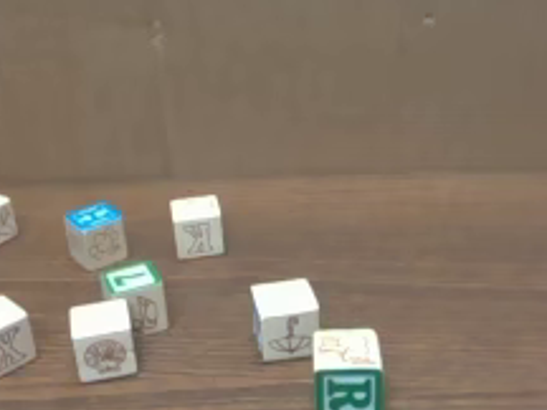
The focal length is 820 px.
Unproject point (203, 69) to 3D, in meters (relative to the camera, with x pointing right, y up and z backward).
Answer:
(-0.053, 0.099, -0.604)

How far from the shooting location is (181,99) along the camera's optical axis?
61.6 centimetres

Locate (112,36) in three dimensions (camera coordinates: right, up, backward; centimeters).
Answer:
(-12.0, 12.5, -60.1)

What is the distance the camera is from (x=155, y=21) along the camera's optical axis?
0.591 meters

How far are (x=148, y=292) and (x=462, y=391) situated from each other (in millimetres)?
164

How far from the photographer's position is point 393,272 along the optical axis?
0.496 meters

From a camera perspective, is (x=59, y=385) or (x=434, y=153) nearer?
(x=59, y=385)

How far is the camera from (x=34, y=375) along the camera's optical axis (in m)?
0.419

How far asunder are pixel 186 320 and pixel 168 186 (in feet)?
0.641

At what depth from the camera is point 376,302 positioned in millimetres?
468

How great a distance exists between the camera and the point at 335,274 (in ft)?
1.637

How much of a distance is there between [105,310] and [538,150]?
1.110 feet

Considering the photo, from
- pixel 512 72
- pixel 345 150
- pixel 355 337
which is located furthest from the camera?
pixel 345 150

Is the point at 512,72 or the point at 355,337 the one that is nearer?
the point at 355,337

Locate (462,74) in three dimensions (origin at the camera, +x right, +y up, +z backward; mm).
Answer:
(125, 88, -583)

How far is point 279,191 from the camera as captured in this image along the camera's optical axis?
61.0cm

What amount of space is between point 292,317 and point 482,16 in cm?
27.1

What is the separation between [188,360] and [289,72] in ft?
0.826

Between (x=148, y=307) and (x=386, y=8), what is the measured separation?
268 mm

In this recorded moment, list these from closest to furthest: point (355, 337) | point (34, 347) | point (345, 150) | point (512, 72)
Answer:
point (355, 337)
point (34, 347)
point (512, 72)
point (345, 150)

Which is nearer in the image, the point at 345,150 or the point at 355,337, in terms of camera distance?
the point at 355,337

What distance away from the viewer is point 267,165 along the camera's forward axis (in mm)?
631

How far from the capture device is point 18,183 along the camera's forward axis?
0.667 metres
